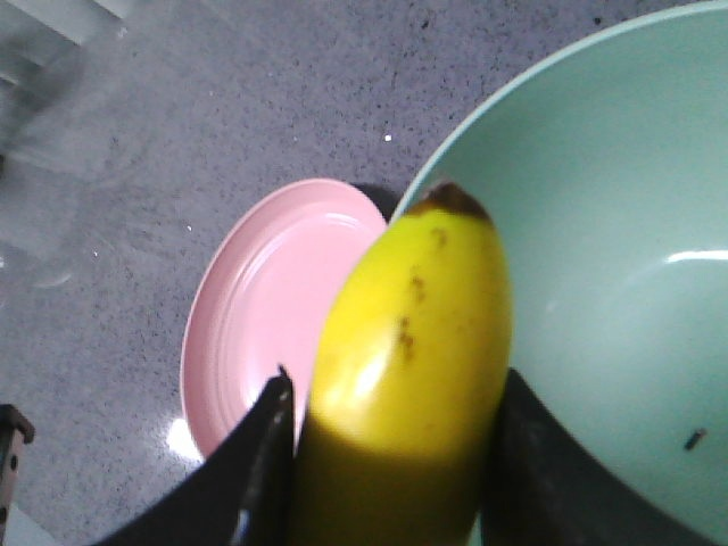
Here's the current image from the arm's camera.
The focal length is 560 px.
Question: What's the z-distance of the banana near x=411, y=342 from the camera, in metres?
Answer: 0.086 m

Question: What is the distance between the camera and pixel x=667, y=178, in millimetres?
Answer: 211 mm

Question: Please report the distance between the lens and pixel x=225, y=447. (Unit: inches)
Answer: 3.2 in

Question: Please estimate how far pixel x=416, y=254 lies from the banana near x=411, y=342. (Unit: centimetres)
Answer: 1.5 cm

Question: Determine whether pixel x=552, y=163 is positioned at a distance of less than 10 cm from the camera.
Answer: no

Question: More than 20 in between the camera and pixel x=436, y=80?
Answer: no

